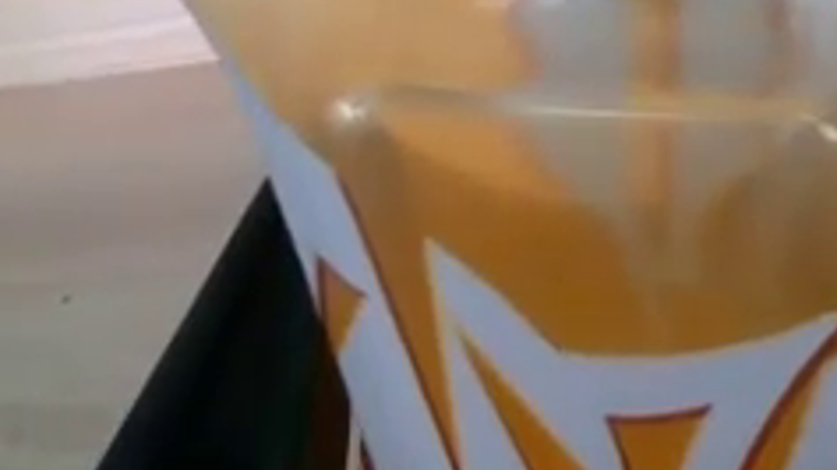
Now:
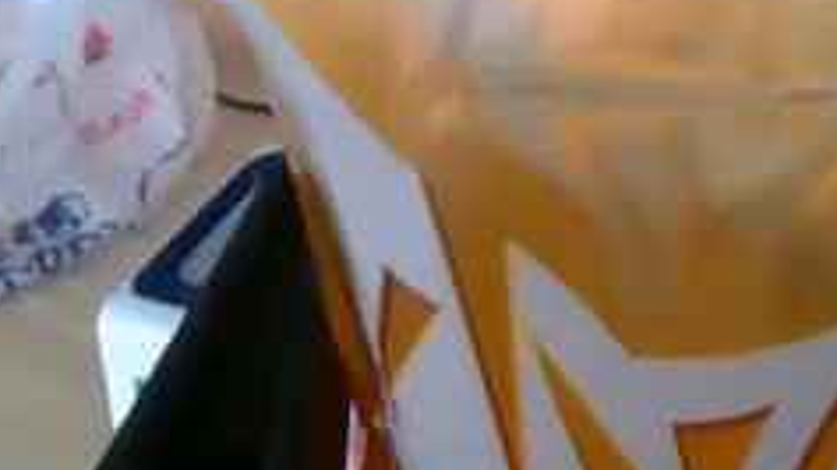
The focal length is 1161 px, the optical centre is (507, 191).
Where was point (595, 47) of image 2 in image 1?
moved
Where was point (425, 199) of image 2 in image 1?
moved
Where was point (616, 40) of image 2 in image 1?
moved
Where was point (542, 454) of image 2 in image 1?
moved
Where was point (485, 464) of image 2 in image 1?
moved
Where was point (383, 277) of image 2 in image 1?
on the gripper
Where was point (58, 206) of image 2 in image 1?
out of view
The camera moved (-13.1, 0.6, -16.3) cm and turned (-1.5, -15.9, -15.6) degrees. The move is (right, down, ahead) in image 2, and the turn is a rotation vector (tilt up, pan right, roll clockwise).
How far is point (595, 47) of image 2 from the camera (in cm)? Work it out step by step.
Same point in image 1: it moved, so can't triangulate
Estimated depth: about 6.9 cm
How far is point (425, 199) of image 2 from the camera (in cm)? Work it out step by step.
Same point in image 1: it moved, so can't triangulate
Estimated depth: about 7.6 cm
